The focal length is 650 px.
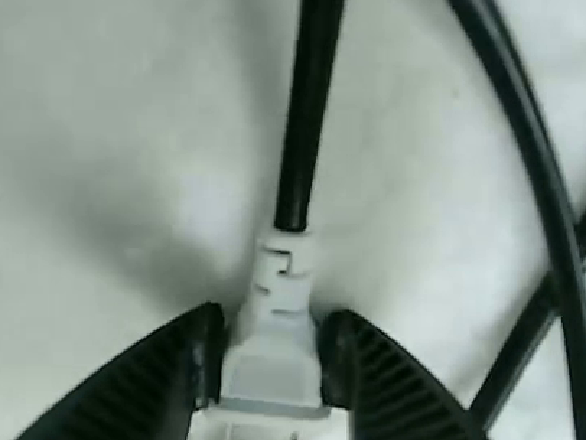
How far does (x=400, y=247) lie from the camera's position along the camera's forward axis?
125mm

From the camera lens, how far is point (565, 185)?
0.115m

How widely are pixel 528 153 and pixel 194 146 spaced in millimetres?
57

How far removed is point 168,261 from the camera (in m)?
0.126

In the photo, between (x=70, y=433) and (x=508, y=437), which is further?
(x=508, y=437)

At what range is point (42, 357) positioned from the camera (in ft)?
0.461

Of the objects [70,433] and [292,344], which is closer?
[70,433]

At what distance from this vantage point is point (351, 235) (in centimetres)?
12.4

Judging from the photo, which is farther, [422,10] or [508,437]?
[508,437]

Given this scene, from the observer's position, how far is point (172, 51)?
10.6 centimetres

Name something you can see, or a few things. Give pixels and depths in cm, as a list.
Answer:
- white two-prong plug (272, 362): 12.4 cm

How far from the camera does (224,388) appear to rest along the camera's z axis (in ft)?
0.411

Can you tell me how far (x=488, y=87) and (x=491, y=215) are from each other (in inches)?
0.96

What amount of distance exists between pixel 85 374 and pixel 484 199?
0.302 ft

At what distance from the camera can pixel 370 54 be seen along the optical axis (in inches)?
4.20

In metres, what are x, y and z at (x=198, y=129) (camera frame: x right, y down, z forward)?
(-0.016, -0.016, 0.112)

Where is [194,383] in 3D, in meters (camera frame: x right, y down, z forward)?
(-0.018, 0.029, 0.116)

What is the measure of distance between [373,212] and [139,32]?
0.051m
